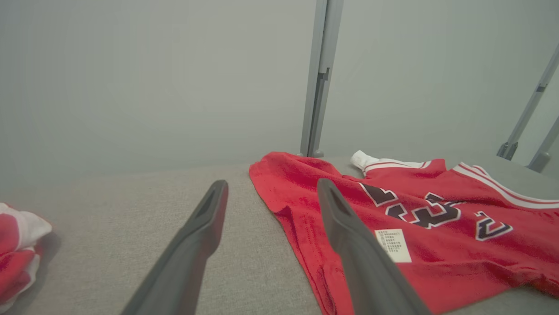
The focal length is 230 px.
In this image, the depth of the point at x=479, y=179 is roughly 31.9cm.
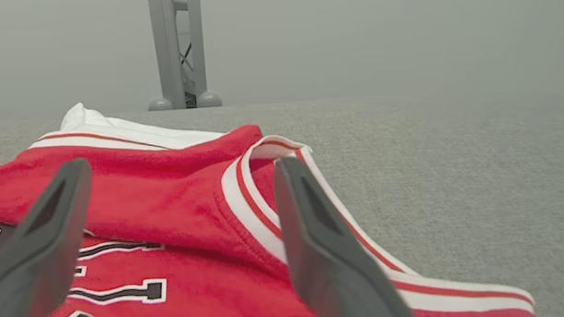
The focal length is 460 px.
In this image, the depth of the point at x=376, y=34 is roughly 68.1cm.
